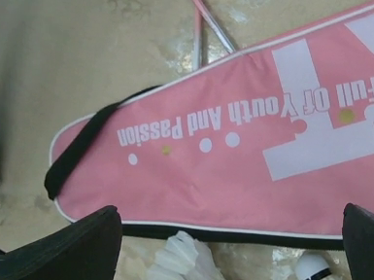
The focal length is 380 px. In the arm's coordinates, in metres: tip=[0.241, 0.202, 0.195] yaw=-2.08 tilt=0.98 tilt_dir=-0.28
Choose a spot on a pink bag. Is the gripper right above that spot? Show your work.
Pink bag: pixel (323, 123)
Going straight down, the gripper lands at: (295, 203)
Offset right in the picture ≈ 0.022 m
Offset up in the picture ≈ 0.058 m
Picture right, in the arm's axes = (cos(yaw), sin(yaw)) = (cos(-2.08), sin(-2.08)) = (-0.487, -0.873)
Picture up, in the arm's axes = (-sin(yaw), cos(yaw)) = (0.873, -0.487)
Move = offset right × picture right + offset up × picture up = 0.022 × (-0.487, -0.873) + 0.058 × (0.873, -0.487) = (0.040, -0.047) m
Target = tip + move = (0.241, 0.202) + (0.040, -0.047) = (0.281, 0.155) m
Distance to move = √(0.040² + (-0.047)²) = 0.062 m
Lined up (within 0.02 m)? 0.062 ≥ 0.02, so no
